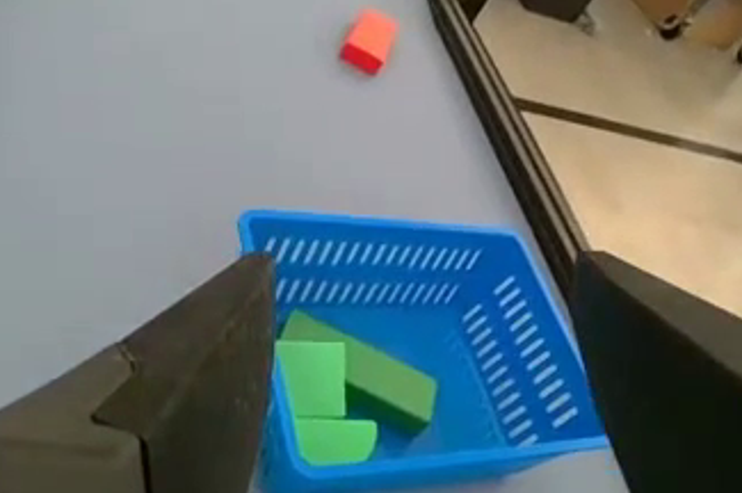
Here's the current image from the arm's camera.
the red block seen at <373, 35> forward offset from the jaw tips along the approach axis (mm) = 430
approach-axis distance from fingertips to the blue tray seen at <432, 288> (mm) = 228
wrist-cam vertical offset from the tool axis to the blue tray (mm; positive means down) = 138
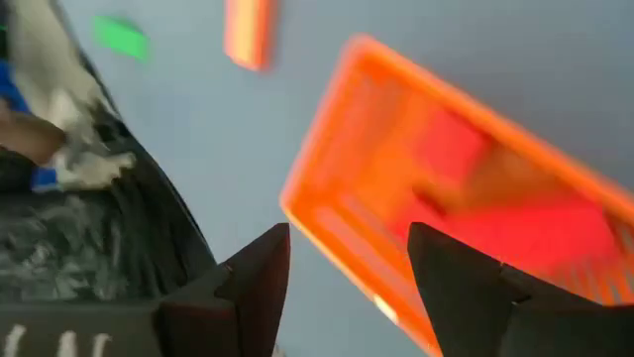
the red block seen at <547, 234> forward offset from the jaw tips along the approach axis (mm) = 31
wrist-cam vertical offset from the tool axis to the red block seen at <547, 234> (mm; positive means down) = 18
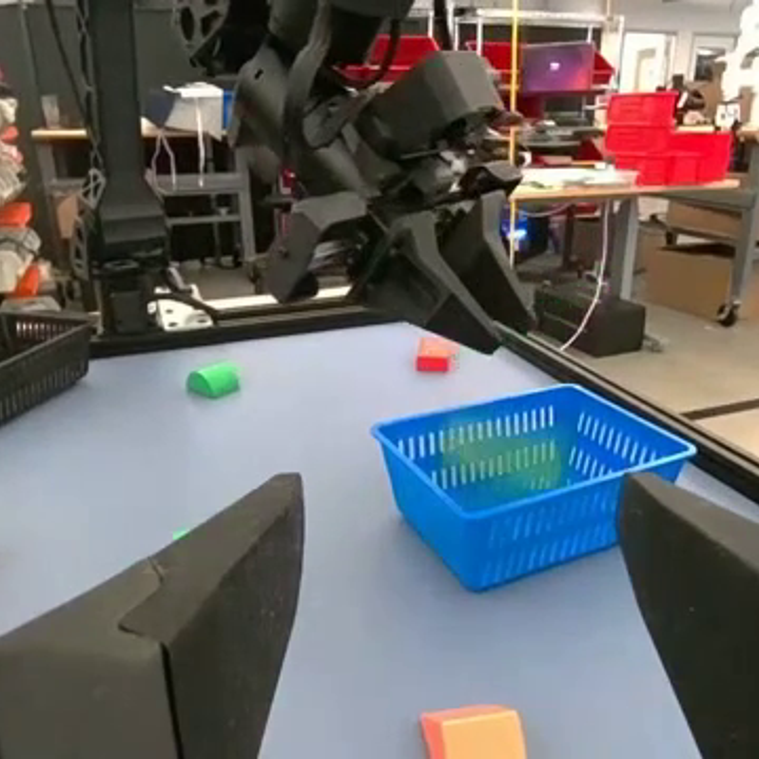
the blue tray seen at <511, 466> forward offset from the jaw tips along the approach axis (mm) = 300
